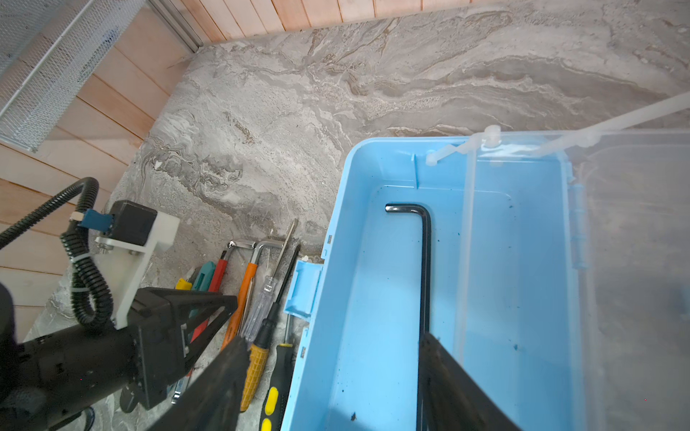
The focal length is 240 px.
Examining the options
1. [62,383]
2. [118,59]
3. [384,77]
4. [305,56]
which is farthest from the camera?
[118,59]

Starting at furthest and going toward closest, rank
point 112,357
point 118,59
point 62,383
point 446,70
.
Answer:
point 118,59 > point 446,70 > point 112,357 > point 62,383

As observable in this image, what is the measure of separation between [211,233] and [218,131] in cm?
18.7

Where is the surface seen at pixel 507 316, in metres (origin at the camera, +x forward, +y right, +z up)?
(0.193, 0.144, -0.079)

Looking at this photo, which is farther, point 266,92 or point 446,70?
point 266,92

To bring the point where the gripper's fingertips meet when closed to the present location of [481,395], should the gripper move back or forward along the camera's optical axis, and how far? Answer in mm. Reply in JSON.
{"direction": "back", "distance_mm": 30}

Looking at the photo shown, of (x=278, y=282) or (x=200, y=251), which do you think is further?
(x=200, y=251)

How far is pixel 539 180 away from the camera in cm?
17.9

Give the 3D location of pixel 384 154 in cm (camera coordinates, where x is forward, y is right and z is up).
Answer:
(22.6, 5.3, 5.0)

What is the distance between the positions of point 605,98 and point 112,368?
47.0cm

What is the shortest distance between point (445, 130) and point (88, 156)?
689 mm

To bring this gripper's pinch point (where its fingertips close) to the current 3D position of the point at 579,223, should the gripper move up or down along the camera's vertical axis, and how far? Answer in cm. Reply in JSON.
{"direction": "up", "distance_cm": 4.4}

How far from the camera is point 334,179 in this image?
30.6cm

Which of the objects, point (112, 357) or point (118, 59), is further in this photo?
point (118, 59)

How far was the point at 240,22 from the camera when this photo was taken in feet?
1.760

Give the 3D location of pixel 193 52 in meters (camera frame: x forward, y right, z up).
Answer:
(0.633, -0.352, 0.391)

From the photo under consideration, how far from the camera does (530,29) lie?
0.920ft

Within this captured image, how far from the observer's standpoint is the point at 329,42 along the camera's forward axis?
1.346ft

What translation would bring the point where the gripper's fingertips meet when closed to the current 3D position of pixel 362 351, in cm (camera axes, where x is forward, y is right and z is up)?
(12.7, 3.2, -7.0)

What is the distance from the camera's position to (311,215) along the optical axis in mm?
299

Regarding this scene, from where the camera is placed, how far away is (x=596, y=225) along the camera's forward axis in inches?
7.66

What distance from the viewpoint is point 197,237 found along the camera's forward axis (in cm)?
36.0

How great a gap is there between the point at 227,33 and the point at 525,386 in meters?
0.760

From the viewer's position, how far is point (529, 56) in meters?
0.268

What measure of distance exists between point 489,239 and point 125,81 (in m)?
0.747

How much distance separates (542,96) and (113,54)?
76.1 centimetres

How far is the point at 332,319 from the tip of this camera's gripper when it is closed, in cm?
12.0
